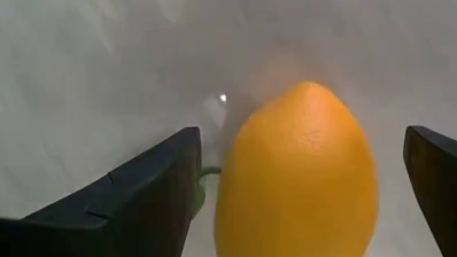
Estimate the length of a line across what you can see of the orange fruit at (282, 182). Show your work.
Real span: about 5.5 cm
Opposite edges: (218, 182), (377, 182)
Span in the image = 377 - 218 = 159 px
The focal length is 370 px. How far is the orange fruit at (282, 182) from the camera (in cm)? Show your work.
Depth = focal length * real span / span in the image = 370 * 5.5 / 159 = 12.8 cm
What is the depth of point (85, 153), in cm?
15.3
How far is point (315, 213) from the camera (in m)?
0.116
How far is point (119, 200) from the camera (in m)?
0.063
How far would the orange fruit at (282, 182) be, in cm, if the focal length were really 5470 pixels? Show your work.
Depth = focal length * real span / span in the image = 5470 * 5.5 / 159 = 189.2 cm
